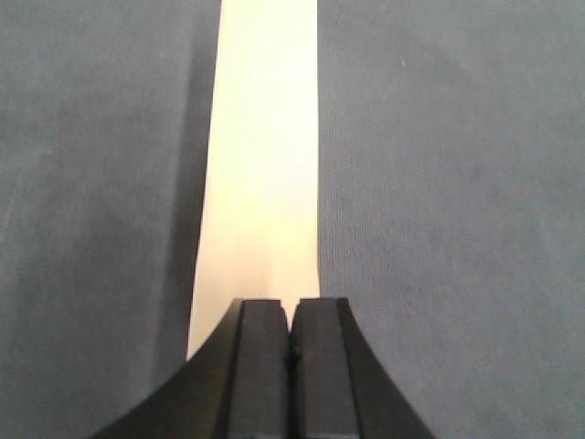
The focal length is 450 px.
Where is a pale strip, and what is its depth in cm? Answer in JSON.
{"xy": [259, 226], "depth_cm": 18.2}
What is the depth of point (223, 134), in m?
0.197
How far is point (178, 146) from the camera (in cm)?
38.9
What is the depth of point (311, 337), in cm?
9.5
